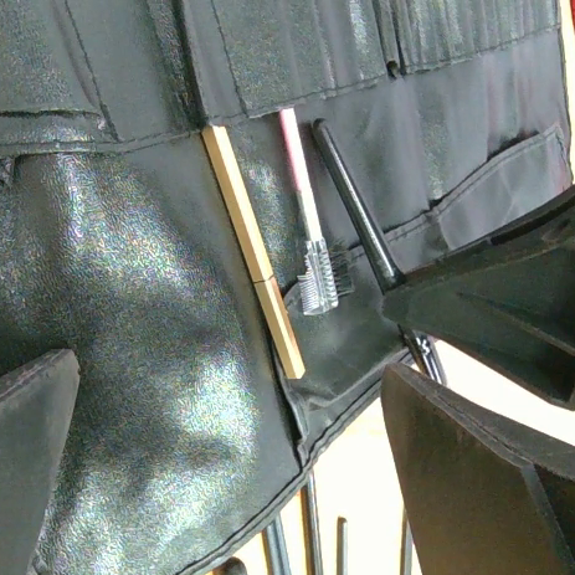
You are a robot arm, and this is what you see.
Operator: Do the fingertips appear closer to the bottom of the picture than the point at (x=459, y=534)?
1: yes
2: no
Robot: 2
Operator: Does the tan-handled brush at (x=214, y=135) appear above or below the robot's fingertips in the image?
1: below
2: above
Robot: 2
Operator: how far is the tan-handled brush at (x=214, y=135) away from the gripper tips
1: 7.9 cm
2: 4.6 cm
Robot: 1
